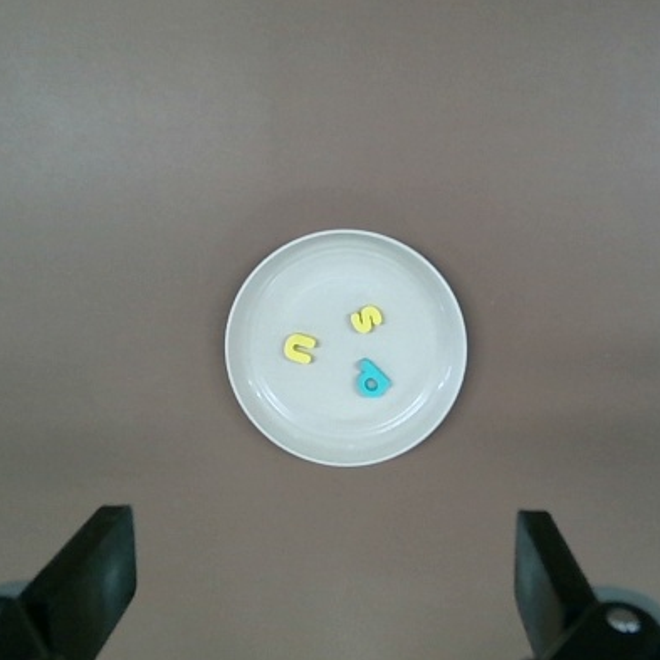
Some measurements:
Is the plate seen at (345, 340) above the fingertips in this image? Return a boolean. true
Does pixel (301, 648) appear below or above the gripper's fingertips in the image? below
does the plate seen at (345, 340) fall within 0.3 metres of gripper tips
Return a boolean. false
